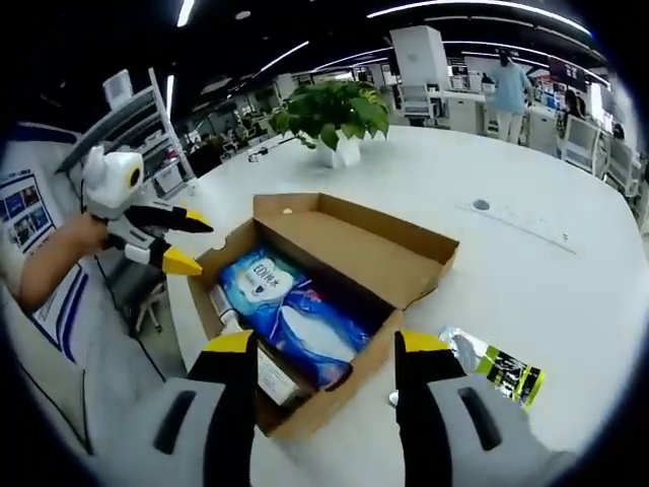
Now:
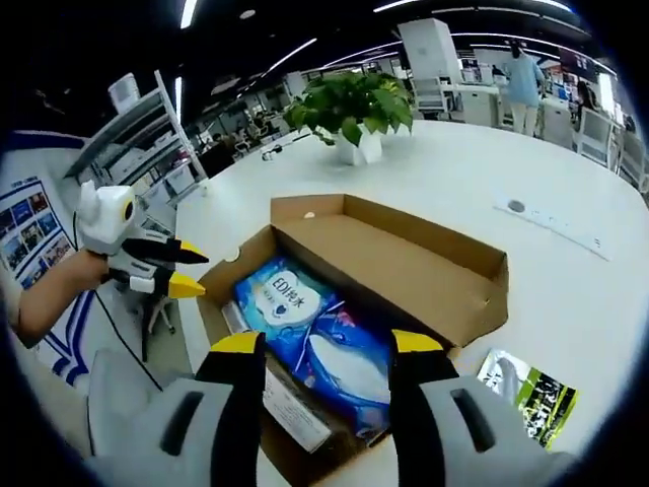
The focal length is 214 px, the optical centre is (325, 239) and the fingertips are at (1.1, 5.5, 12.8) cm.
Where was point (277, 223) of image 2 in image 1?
[259, 217]
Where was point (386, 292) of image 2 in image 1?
[350, 273]
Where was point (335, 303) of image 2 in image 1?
[304, 281]
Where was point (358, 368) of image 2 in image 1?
[321, 332]
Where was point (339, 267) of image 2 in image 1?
[311, 254]
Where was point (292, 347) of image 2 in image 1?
[268, 319]
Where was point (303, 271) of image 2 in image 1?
[280, 258]
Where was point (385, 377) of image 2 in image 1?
[342, 340]
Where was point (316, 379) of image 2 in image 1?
[286, 343]
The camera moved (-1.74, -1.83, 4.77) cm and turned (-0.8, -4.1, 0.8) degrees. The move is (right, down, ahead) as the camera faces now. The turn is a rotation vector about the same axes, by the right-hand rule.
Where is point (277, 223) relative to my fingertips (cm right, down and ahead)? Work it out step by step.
Same point in image 1: (259, 217)
Lens distortion: small
Without the rotation = (259, 217) rotated by (0.8, 4.1, -0.8) degrees = (275, 215)
Shift in y = 215 - 223 = -8 px, too small to triangulate
Depth: about 32.3 cm
Right of the camera: about -7.4 cm
Down from the camera: about -2.5 cm
From the fingertips = (right, down, depth) - fingertips = (-7.4, -2.5, 32.3) - (1.1, 5.5, 12.8) = (-8.5, -8.0, 19.5) cm
If I closed now, would that point be between the fingertips? no
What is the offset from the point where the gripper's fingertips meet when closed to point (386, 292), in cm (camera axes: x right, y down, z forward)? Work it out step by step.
Same point in image 1: (350, 273)
Lens distortion: too large to triangulate
Depth: about 17.2 cm
Right of the camera: about 5.2 cm
Down from the camera: about 4.5 cm
From the fingertips = (right, down, depth) - fingertips = (5.2, 4.5, 17.2) - (1.1, 5.5, 12.8) = (4.1, -1.0, 4.4) cm
If I closed now, would that point be between the fingertips? no
